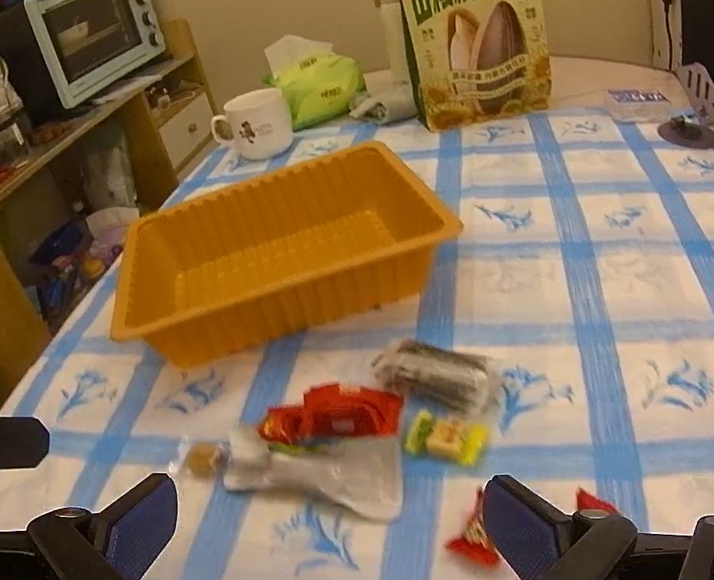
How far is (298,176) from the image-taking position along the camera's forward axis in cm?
56.6

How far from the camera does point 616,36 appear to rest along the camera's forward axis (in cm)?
122.0

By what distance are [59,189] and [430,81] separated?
1.201 meters

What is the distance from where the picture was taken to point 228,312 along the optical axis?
1.354 feet

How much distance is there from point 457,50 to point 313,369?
18.54 inches

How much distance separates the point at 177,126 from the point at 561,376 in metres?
1.306

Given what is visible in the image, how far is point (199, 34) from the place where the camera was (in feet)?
4.787

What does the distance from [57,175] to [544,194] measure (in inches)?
54.32

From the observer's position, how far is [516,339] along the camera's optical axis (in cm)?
40.4

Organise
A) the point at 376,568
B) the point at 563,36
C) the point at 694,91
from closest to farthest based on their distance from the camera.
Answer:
the point at 376,568
the point at 694,91
the point at 563,36

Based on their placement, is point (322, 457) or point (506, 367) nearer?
point (322, 457)

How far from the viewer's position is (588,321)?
40.4 cm

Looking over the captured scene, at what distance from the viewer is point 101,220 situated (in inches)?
49.33

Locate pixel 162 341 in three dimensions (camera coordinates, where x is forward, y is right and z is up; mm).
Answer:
(414, -146, -37)

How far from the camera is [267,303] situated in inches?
16.43

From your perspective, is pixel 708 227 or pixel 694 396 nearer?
pixel 694 396

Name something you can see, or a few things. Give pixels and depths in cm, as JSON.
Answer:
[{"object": "big sunflower-seed bag", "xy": [474, 33], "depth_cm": 66.7}, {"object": "red packet", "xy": [332, 414], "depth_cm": 35.2}, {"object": "orange ribbed tray", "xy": [148, 268], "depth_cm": 51.1}, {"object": "green-yellow candy", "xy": [447, 441], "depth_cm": 33.1}, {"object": "silver wrapper", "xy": [323, 474], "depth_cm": 31.8}, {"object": "dark packet", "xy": [439, 370], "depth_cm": 36.4}]

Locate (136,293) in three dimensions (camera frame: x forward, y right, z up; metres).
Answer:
(0.457, -0.184, 0.000)
